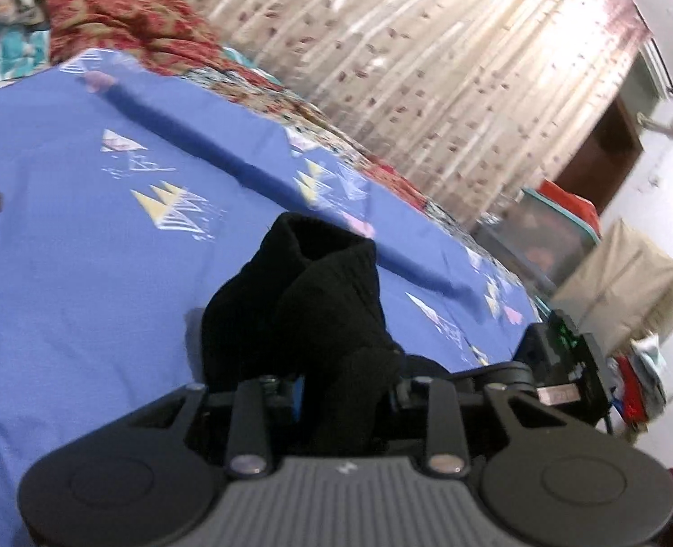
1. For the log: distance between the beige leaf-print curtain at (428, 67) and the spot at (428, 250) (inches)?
37.4 inches
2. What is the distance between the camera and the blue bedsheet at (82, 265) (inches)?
7.6 inches
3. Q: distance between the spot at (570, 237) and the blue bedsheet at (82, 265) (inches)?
58.2 inches
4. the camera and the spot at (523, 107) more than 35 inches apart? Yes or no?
Yes
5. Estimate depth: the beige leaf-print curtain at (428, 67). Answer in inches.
47.1 inches
